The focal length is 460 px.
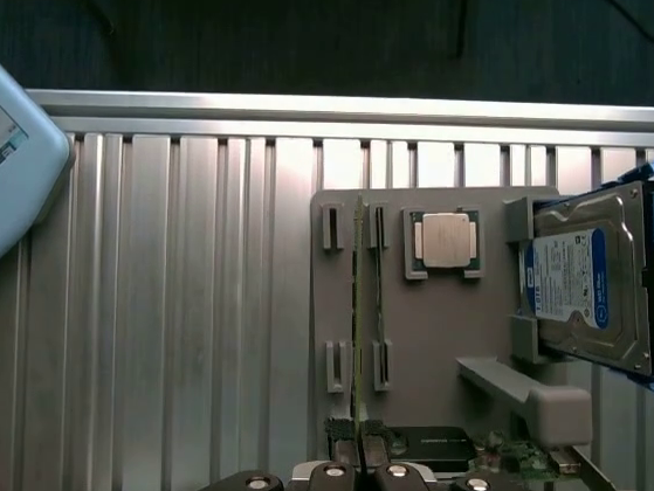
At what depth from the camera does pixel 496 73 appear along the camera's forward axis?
1294mm

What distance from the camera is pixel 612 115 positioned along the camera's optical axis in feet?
1.303

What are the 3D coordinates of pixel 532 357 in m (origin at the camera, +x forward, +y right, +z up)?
(0.335, 0.153, -0.083)

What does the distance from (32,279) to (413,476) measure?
0.380 metres

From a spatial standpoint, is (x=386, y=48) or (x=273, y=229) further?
(x=386, y=48)

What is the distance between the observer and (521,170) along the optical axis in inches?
15.41

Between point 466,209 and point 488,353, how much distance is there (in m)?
0.119

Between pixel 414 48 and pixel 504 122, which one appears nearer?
pixel 504 122

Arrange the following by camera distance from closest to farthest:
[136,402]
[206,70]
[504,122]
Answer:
[136,402], [504,122], [206,70]

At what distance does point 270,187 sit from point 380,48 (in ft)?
3.431

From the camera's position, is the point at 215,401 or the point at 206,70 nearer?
the point at 215,401

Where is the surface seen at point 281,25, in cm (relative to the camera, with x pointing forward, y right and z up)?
(128.8, -12.6, 60.8)

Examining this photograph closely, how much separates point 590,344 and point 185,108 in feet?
1.144

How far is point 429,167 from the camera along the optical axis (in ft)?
1.282

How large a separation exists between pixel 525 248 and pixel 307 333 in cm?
18.7

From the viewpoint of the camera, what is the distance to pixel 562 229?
30.6cm

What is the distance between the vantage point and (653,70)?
1.314m

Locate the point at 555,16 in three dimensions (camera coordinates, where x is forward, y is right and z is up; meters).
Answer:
(1.321, 0.654, 0.656)

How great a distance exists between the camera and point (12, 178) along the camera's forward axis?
0.345 meters

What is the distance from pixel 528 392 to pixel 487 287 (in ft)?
0.390

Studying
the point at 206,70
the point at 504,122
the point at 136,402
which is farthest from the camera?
the point at 206,70

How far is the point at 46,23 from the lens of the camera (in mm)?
1278

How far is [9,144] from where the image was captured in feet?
1.138
